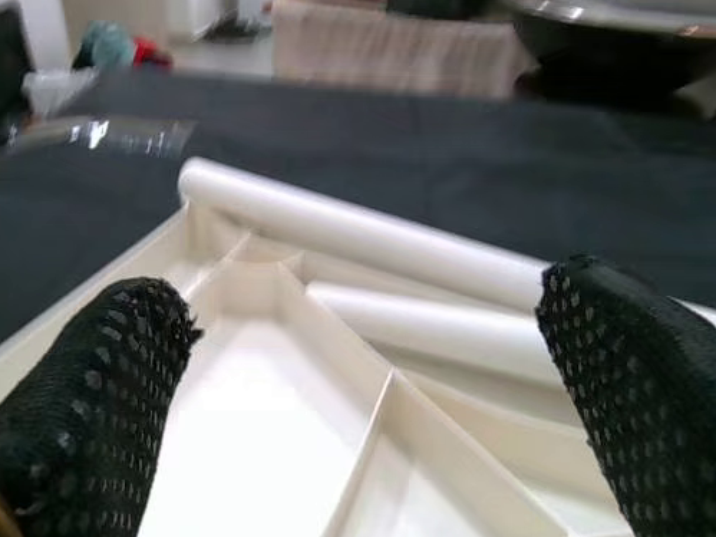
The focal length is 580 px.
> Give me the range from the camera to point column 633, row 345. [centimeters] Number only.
7.8
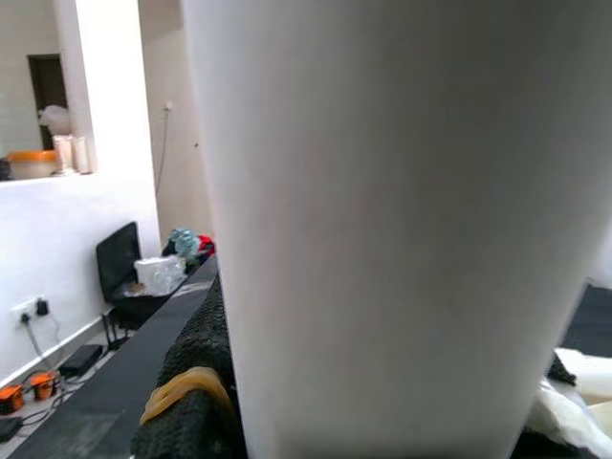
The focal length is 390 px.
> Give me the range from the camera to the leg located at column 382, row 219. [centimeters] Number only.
5.2
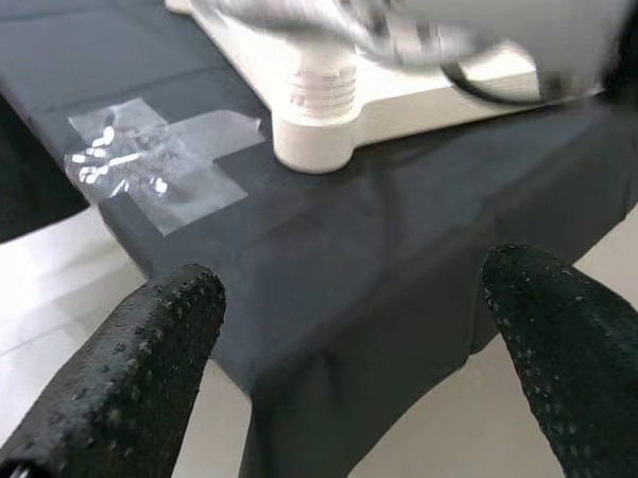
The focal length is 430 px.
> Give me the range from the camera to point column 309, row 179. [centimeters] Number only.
25.9
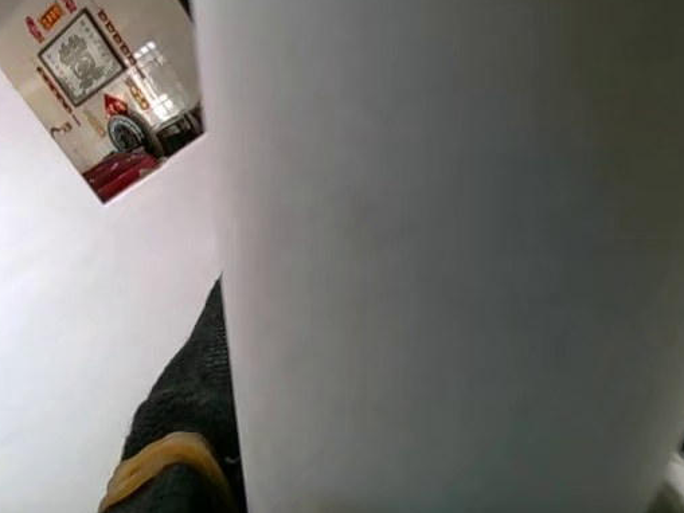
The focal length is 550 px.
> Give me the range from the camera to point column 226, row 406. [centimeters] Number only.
6.7
